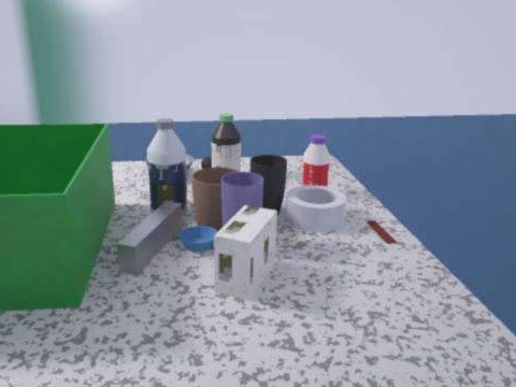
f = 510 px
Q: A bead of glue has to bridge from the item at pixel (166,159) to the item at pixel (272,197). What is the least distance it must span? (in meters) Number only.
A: 0.119
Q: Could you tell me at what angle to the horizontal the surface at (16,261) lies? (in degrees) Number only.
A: 90
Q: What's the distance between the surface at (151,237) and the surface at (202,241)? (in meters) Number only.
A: 0.103
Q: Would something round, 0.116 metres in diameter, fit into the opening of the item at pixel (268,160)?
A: No
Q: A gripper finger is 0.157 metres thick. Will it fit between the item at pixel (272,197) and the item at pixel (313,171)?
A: No
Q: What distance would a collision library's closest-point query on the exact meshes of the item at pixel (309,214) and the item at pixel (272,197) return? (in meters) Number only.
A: 0.006
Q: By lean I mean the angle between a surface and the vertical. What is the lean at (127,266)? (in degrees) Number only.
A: 0
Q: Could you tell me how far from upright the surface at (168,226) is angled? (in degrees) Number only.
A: 0
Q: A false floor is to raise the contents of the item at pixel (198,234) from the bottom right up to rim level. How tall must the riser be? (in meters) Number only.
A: 0.019
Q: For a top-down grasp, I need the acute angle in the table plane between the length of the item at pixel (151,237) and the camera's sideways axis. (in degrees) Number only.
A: 75
